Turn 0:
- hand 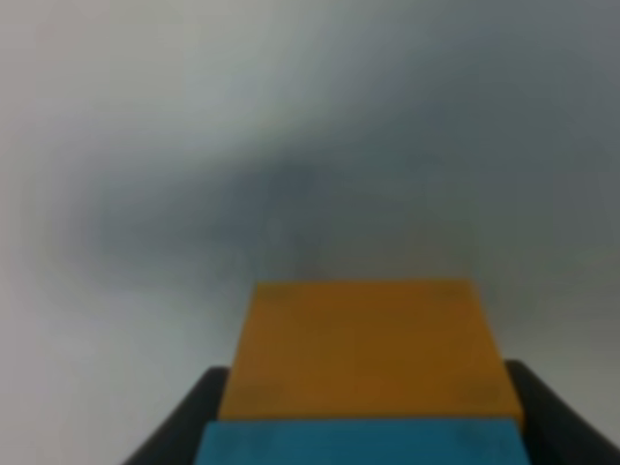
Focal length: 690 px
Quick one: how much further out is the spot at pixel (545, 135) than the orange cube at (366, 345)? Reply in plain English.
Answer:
Roughly 2.3 centimetres farther from the camera.
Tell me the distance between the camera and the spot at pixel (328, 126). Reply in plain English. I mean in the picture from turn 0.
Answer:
Approximately 13.6 centimetres.
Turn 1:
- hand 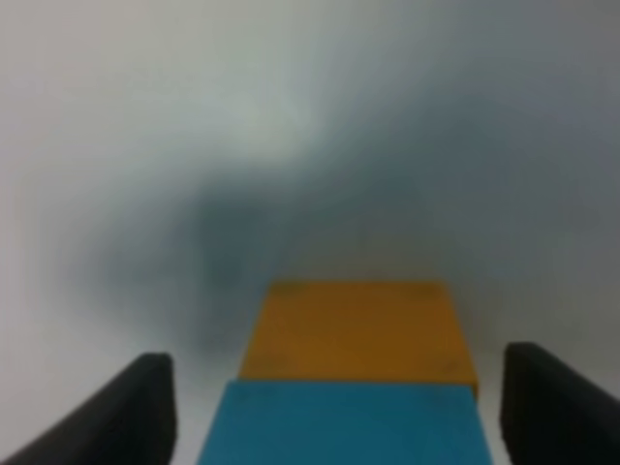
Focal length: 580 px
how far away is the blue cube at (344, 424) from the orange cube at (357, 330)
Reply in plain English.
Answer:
approx 2.5 centimetres
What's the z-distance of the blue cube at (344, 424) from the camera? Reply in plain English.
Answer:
Close to 8.5 centimetres.
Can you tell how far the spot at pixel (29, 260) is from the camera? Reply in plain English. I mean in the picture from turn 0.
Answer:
14.8 centimetres from the camera.
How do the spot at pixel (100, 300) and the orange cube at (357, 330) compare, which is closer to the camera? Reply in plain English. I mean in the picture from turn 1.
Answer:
The orange cube at (357, 330) is the nearer one.
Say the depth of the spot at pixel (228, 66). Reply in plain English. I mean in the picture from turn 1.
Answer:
About 11.7 centimetres from the camera.
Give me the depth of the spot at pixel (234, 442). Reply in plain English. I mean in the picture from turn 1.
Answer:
I'd estimate 8.2 centimetres.
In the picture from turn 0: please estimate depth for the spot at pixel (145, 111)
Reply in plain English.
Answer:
Depth: 13.9 centimetres.
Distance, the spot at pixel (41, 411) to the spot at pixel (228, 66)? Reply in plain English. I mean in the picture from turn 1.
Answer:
I get 9.3 centimetres.
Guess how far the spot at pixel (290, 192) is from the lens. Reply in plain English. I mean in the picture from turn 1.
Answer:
It's 12.4 centimetres away.
